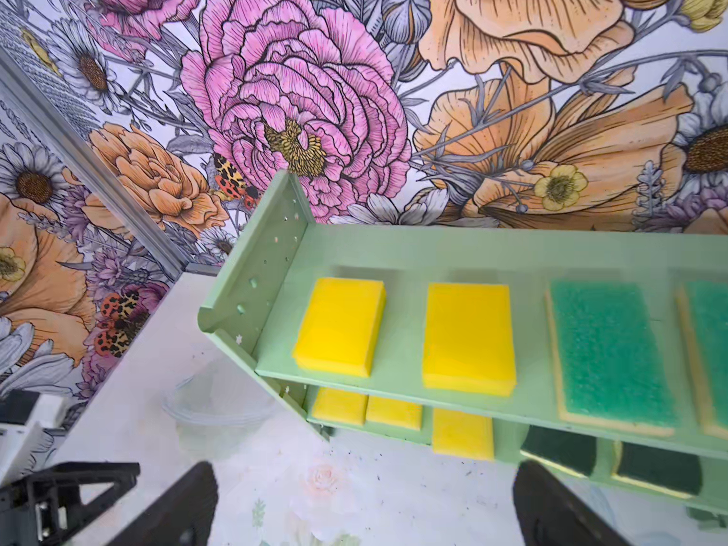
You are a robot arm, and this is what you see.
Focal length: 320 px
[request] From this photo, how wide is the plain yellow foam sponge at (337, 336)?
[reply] Probably around 0.073 m.
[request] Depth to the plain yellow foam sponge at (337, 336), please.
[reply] Approximately 0.292 m.
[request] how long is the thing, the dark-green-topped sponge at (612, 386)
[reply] Best guess, 0.113 m.
